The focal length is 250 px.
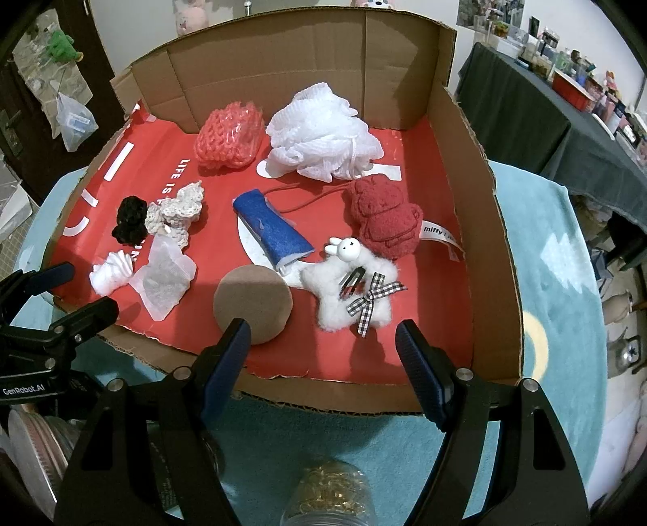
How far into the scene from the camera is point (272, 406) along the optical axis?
13.2 cm

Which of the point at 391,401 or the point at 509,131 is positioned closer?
the point at 391,401

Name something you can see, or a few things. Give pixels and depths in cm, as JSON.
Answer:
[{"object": "cardboard box", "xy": [497, 251], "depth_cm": 9.8}, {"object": "blue roll", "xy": [273, 225], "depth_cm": 16.9}]

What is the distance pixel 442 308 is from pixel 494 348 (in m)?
0.056

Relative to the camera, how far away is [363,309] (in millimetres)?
142

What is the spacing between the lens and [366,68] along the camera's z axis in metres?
0.184

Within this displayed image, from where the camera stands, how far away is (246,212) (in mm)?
178

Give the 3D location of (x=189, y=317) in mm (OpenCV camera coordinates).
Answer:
(-92, 41, 153)

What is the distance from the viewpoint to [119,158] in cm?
20.6

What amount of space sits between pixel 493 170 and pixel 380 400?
0.865 ft

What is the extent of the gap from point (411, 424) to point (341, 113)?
0.726 feet

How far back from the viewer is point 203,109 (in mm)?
238

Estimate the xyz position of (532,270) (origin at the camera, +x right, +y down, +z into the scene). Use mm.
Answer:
(186, 11, 161)

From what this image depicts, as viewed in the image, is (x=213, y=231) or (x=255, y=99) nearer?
(x=213, y=231)

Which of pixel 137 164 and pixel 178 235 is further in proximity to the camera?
pixel 137 164

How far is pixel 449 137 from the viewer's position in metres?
0.160

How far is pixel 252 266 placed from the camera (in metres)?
0.165

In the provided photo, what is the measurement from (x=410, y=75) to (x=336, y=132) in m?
0.113
